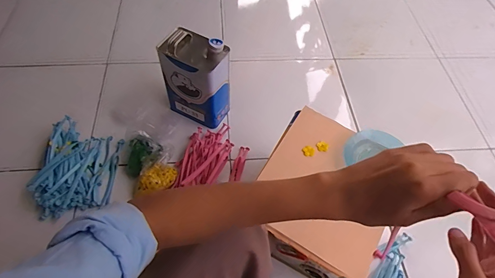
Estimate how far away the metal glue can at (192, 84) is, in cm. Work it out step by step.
Edges: (192, 31), (192, 120)
Physical span ≈ 24.8 cm
Apparent span = 120 - 31 = 89 px
Focal length ≈ 320 px
Depth = focal length · physical span / apparent span = 320 · 24.8 / 89 = 89.2 cm
